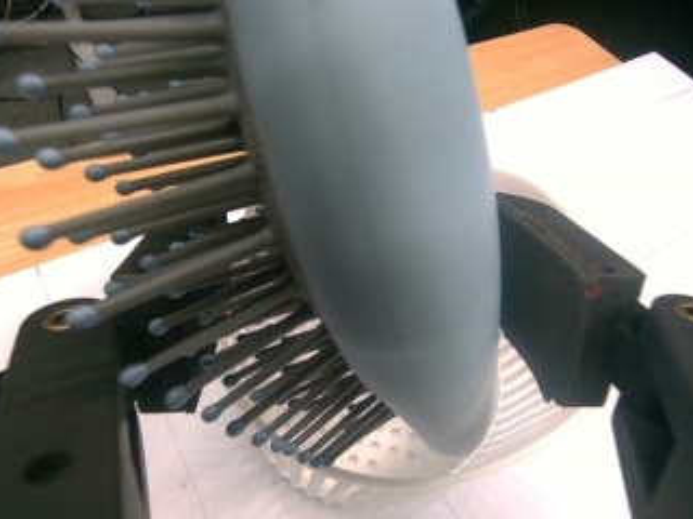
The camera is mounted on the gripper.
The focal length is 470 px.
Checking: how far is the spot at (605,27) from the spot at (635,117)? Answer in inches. about 8.6 inches
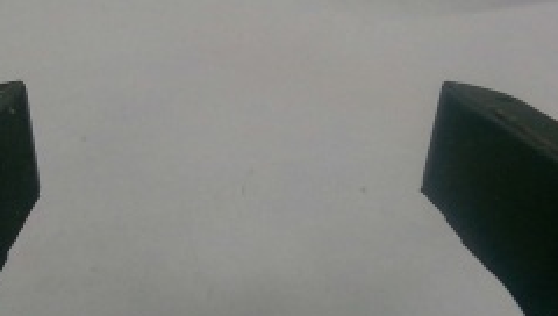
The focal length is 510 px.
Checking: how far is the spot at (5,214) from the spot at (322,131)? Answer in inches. about 5.3 inches
